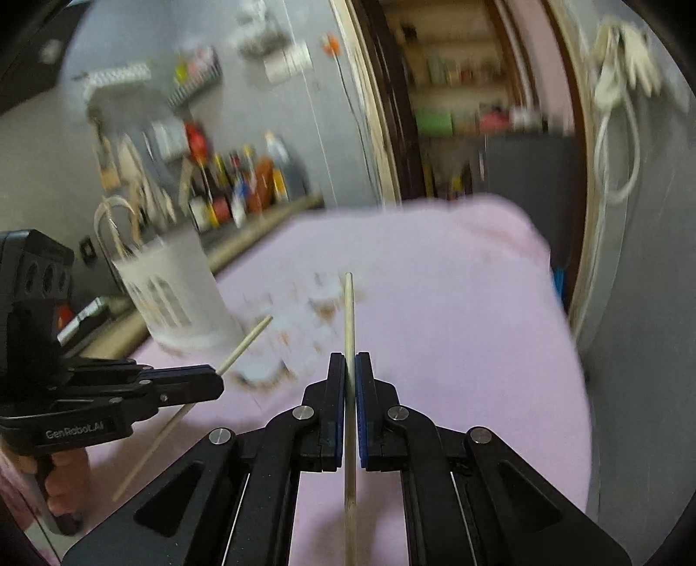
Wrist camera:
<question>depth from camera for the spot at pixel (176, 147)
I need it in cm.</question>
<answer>It's about 77.3 centimeters away.</answer>
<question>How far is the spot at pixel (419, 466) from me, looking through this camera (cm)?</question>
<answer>It's about 5.4 centimeters away.</answer>
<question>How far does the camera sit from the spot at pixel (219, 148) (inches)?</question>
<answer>The camera is 36.2 inches from the spot at pixel (219, 148).</answer>
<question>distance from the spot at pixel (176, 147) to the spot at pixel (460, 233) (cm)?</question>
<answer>Roughly 103.6 centimeters in a straight line.</answer>
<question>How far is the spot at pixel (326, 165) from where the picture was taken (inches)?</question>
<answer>Roughly 32.4 inches from the viewpoint.</answer>
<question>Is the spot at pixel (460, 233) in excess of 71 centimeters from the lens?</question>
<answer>No.</answer>
